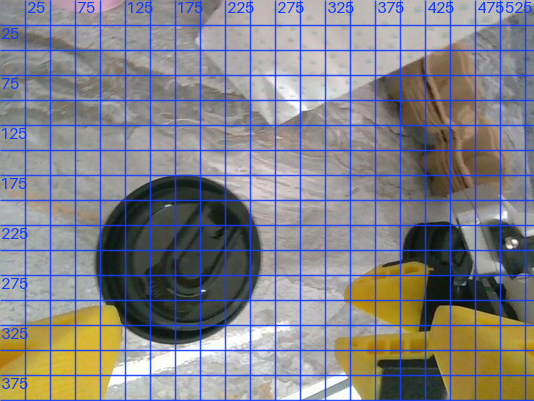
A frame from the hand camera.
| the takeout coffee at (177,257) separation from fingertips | 3 inches. |
